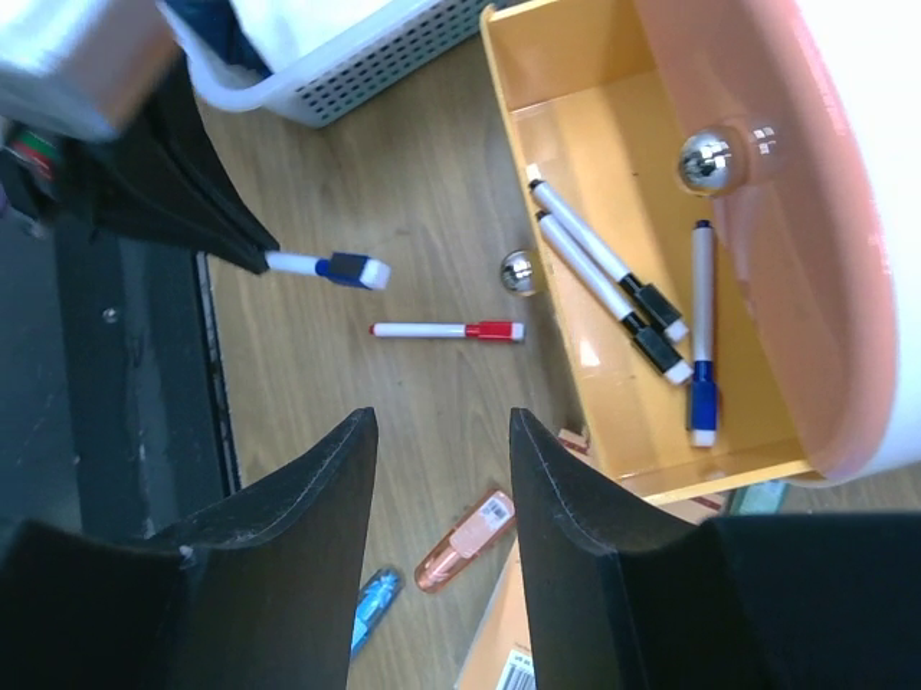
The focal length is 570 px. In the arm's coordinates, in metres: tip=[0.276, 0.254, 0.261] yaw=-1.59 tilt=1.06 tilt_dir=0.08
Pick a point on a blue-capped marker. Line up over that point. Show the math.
Blue-capped marker: at (701, 391)
Going straight down, the gripper lands at: (515, 439)
Offset right in the picture: about 0.097 m
Offset up in the picture: about 0.019 m
Picture right, in the arm's axes = (cos(yaw), sin(yaw)) = (cos(-1.59), sin(-1.59)) = (-0.019, -1.000)
Picture up, in the arm's axes = (-sin(yaw), cos(yaw)) = (1.000, -0.019)
Move = offset right * picture right + offset up * picture up = 0.097 * (-0.019, -1.000) + 0.019 * (1.000, -0.019) = (0.017, -0.097) m
Target = tip + move = (0.276, 0.254) + (0.017, -0.097) = (0.293, 0.157) m
Length of the move = sqrt(0.017^2 + (-0.097)^2) = 0.098 m
Lined up to begin with (within 0.02 m)? 0.098 >= 0.02, so no
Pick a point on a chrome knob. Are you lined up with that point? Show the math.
Chrome knob: at (711, 161)
Going straight down, the gripper lands at: (515, 439)
Offset right in the picture: about 0.081 m
Offset up in the picture: about 0.081 m
Picture right, in the arm's axes = (cos(yaw), sin(yaw)) = (cos(-1.59), sin(-1.59)) = (-0.019, -1.000)
Picture up, in the arm's axes = (-sin(yaw), cos(yaw)) = (1.000, -0.019)
Move = offset right * picture right + offset up * picture up = 0.081 * (-0.019, -1.000) + 0.081 * (1.000, -0.019) = (0.079, -0.083) m
Target = tip + move = (0.276, 0.254) + (0.079, -0.083) = (0.355, 0.171) m
Length of the move = sqrt(0.079^2 + (-0.083)^2) = 0.115 m
Lined up (within 0.02 m)? 0.115 >= 0.02, so no
